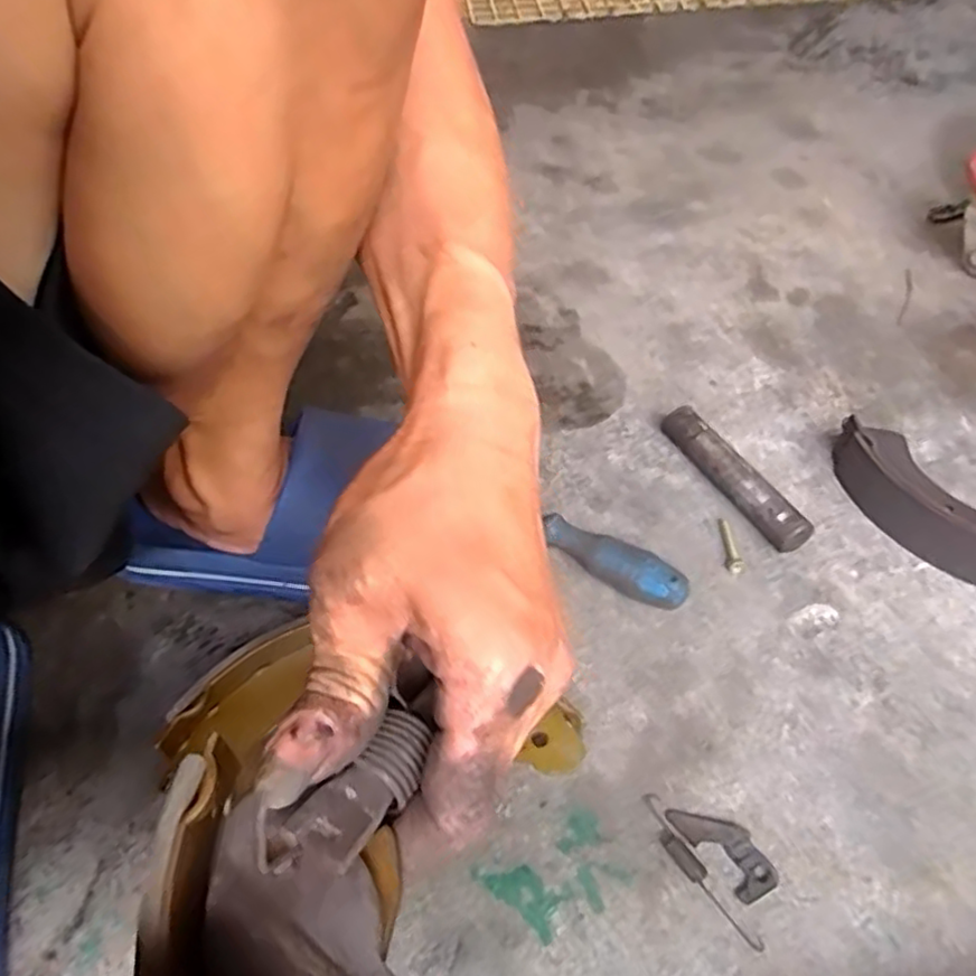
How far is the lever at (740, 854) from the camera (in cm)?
35.4
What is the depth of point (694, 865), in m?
0.339
